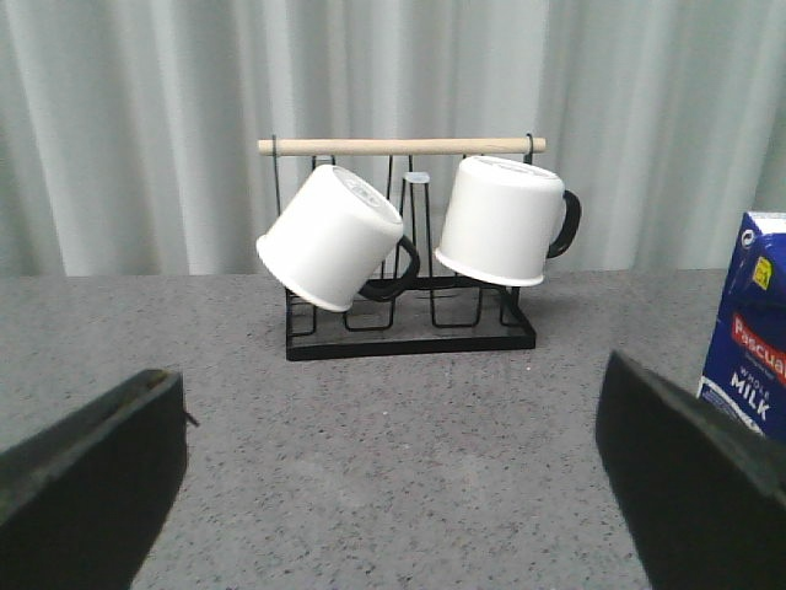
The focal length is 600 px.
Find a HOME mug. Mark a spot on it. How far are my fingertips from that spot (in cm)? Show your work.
Where the fingertips would meet: at (391, 442), depth ≈ 11.6 cm
HOME mug: at (339, 228), depth ≈ 45.0 cm
Ahead = object depth - fingertip depth = 45.0 - 11.6 = 33.4 cm
Right of the fingertips ≈ -4.0 cm
Down from the fingertips ≈ -6.5 cm
Total distance = √(ahead² + right² + down²) = √(33.4² + (-4.0)² + (-6.5)²) = 34.3 cm
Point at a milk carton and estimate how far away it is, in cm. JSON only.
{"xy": [743, 380], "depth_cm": 29.9}
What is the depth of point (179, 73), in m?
0.588
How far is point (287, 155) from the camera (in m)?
0.509
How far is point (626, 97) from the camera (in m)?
0.635
